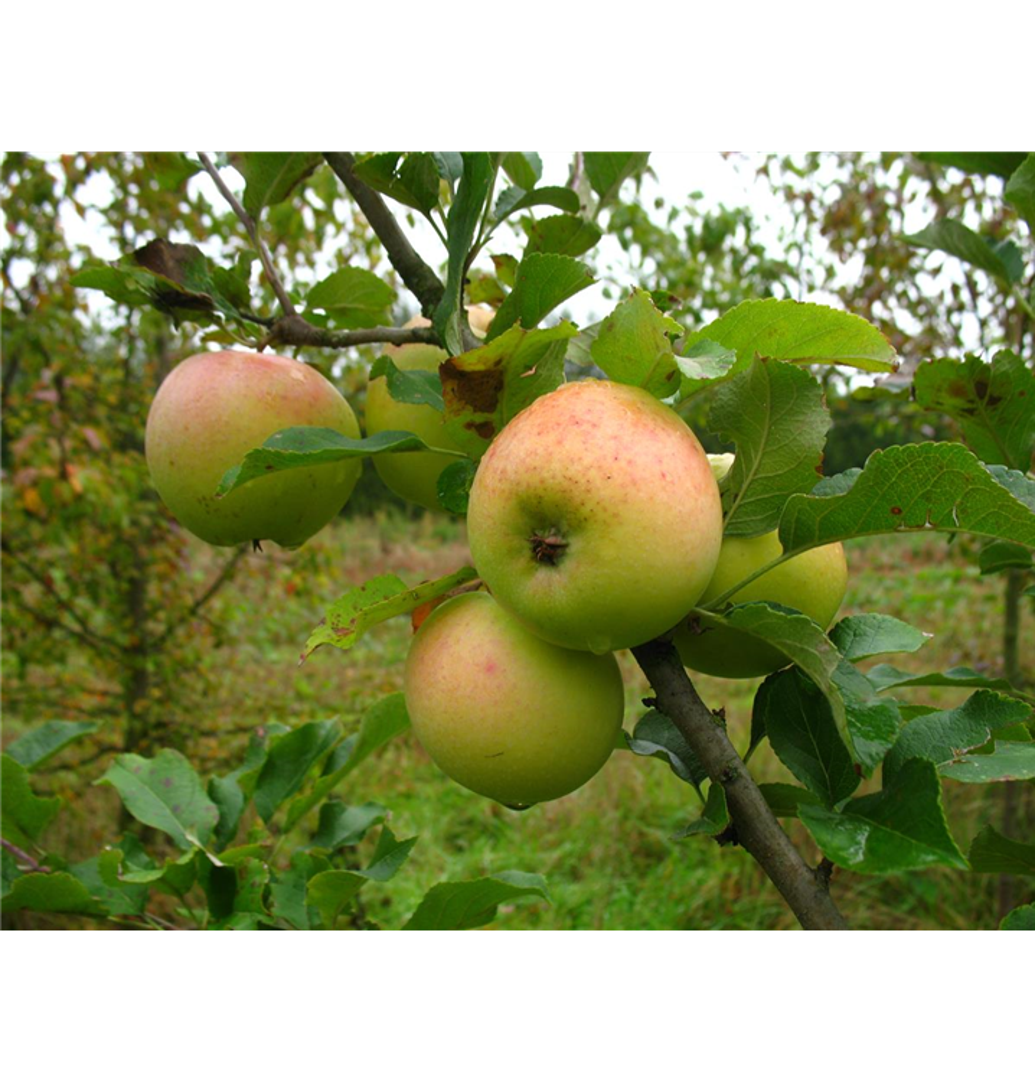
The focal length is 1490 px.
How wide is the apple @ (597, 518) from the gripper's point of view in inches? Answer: 2.9 inches
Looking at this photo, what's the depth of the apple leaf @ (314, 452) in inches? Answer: 17.4 inches
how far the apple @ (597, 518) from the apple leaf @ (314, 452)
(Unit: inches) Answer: 3.7 inches
